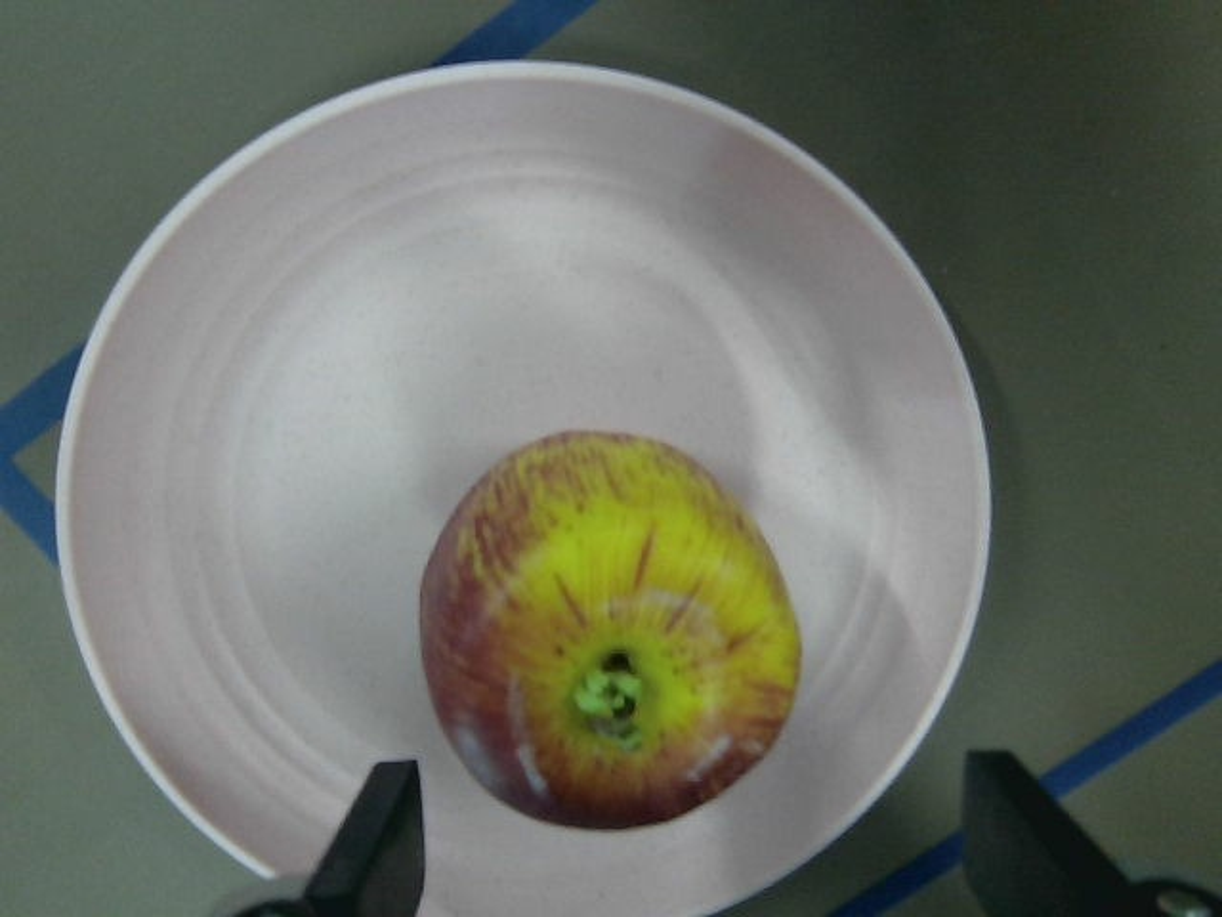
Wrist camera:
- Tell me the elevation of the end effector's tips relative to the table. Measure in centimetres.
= 6.8
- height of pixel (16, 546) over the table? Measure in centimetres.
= 0.0
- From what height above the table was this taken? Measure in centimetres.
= 20.7
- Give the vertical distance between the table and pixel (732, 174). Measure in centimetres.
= 1.6
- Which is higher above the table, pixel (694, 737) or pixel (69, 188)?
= pixel (694, 737)
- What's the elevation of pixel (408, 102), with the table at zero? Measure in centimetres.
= 1.9
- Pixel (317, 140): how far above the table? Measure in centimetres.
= 1.8
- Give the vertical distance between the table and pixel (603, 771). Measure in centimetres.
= 7.0
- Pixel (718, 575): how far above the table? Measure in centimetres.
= 6.4
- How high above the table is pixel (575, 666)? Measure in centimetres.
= 6.8
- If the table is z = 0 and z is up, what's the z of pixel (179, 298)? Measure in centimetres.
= 1.6
